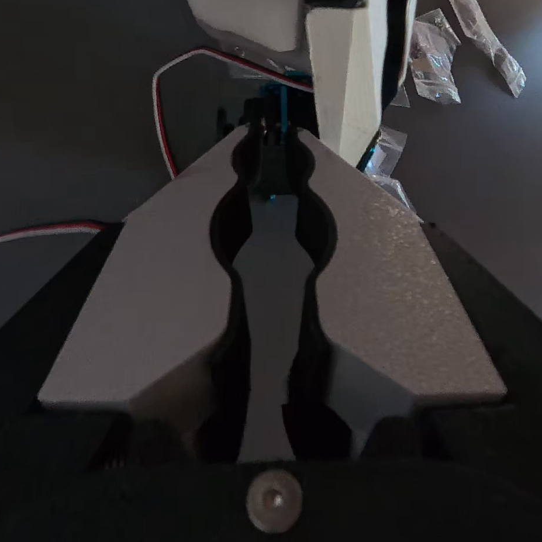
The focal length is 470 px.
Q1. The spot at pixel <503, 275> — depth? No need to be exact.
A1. roughly 27 centimeters

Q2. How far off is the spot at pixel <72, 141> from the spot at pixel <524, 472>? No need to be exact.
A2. roughly 16 centimeters

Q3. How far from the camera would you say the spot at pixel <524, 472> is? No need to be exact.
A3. roughly 6 centimeters

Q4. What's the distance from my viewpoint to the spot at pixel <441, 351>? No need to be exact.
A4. roughly 7 centimeters

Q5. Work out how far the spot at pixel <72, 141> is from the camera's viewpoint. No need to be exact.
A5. roughly 16 centimeters

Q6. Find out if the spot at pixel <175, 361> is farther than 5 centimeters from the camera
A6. yes

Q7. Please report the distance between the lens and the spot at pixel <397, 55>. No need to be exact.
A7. roughly 16 centimeters

